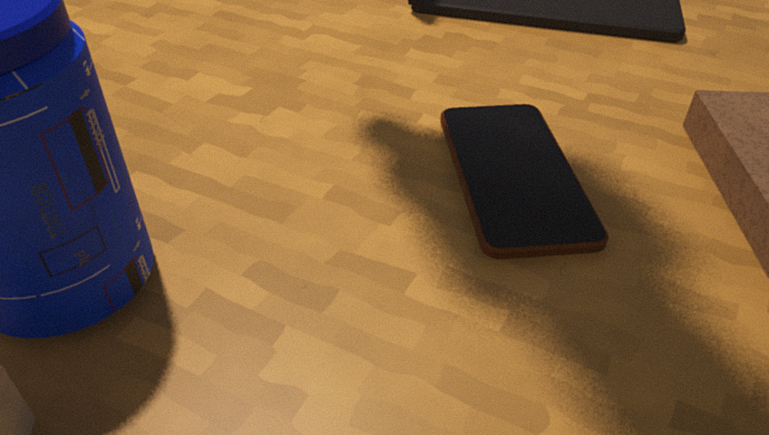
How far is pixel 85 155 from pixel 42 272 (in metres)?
0.06

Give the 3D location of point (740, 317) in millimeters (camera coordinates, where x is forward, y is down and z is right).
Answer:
(316, 50, 178)

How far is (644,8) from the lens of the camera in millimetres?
574

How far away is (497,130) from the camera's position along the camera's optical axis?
1.403ft

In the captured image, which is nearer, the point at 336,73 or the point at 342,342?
the point at 342,342

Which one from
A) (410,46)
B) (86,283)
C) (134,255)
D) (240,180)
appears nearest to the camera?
(86,283)

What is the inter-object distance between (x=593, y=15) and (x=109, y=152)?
44.4 cm

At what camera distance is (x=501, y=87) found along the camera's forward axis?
48.8 cm

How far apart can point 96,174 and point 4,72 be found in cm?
5.8

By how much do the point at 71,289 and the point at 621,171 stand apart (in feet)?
1.06

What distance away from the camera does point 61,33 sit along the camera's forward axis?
0.24 meters

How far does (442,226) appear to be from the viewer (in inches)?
14.41

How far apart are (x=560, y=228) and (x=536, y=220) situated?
1.4 cm

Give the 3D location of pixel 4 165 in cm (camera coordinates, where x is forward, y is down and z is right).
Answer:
(23.7, -2.0, -14.2)

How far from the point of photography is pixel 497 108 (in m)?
0.45

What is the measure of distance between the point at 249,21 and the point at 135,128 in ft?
0.61

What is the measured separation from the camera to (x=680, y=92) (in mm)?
484

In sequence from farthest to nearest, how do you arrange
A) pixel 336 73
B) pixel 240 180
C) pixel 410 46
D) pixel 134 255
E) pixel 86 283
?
pixel 410 46 → pixel 336 73 → pixel 240 180 → pixel 134 255 → pixel 86 283

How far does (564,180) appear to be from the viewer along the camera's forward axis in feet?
1.27

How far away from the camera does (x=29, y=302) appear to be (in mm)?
280

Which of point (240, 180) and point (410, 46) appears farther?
point (410, 46)

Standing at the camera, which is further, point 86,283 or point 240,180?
point 240,180

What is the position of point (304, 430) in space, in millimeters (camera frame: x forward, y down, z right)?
(267, 90, -34)
